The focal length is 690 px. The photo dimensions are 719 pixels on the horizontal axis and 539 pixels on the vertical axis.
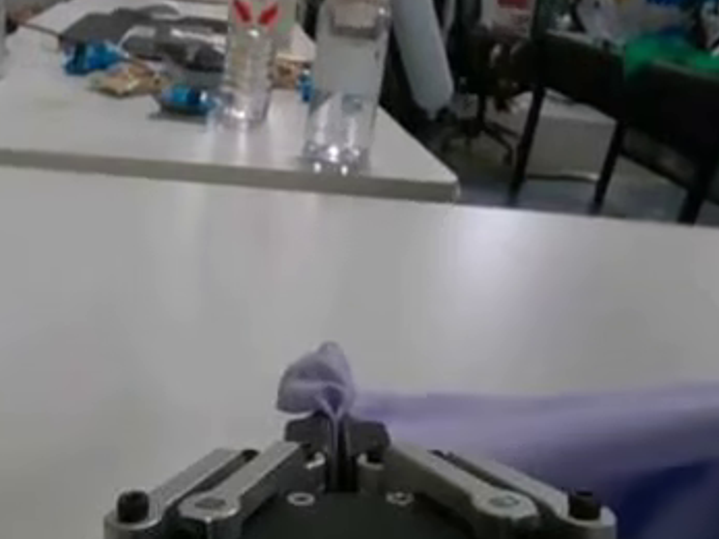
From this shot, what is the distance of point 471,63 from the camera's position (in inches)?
149.48

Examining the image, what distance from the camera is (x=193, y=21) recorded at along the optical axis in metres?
1.525

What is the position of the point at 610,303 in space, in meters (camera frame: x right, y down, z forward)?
(0.167, 0.023, 0.477)

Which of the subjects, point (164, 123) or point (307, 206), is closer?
point (307, 206)

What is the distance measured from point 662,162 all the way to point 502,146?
114.2 centimetres

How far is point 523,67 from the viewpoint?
10.698ft

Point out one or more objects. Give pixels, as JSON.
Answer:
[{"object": "lavender tuft", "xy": [322, 378]}]

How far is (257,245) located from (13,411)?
0.220 metres

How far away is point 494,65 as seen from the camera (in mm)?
3593

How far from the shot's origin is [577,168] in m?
3.878

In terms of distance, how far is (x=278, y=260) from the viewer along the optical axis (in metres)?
0.451

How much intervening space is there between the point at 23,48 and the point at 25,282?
2.547 feet

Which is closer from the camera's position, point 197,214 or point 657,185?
point 197,214

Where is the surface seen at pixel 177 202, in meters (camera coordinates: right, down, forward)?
(-0.140, -0.051, 0.511)

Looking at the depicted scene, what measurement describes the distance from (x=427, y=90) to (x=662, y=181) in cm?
218.9

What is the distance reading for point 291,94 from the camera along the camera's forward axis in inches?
37.21

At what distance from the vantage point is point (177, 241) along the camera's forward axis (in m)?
0.451
